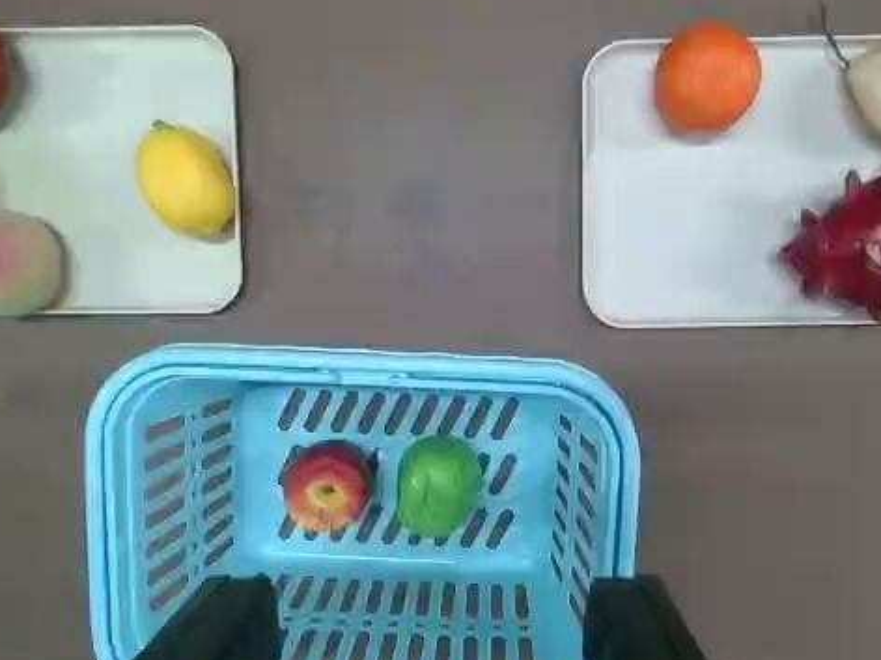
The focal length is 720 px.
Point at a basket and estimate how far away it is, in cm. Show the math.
Position in the image: (600, 472)
Endpoints: (86, 530), (636, 555)
Apparent size = √((636 − 86)² + (555 − 530)²) = 551 px
Real size ≈ 32.3 cm
Distance from the camera = focal length × real size ÷ apparent size = 720 × 32.3 ÷ 551 = 42.2 cm
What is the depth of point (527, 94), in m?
0.56
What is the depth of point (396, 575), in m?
0.60
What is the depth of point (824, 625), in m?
0.61
